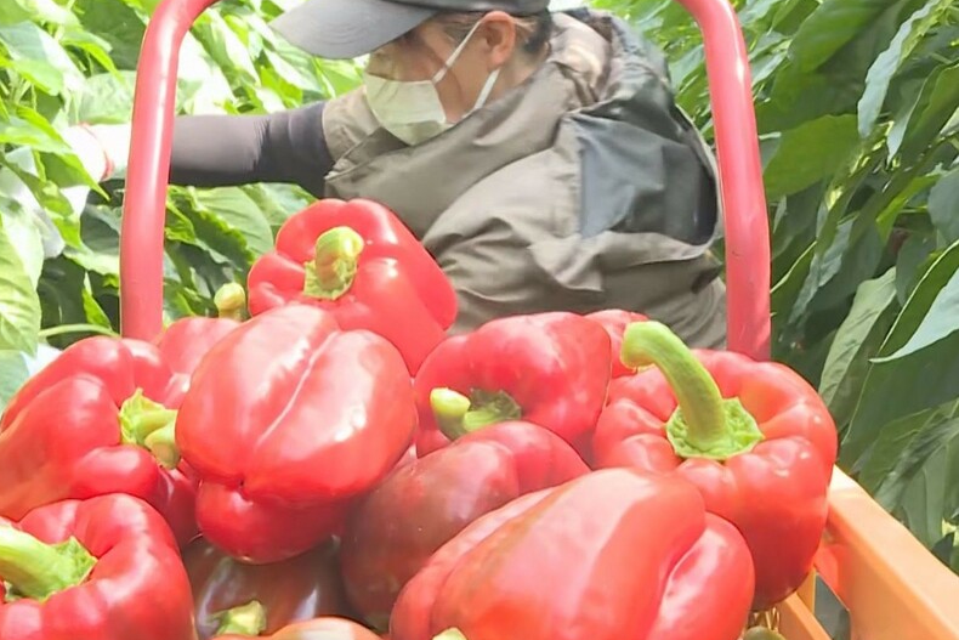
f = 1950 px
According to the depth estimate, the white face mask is one hundred seventy-four centimetres from the camera.
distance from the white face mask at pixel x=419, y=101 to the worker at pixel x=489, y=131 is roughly eight centimetres
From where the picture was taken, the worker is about one hundred seventy centimetres away.
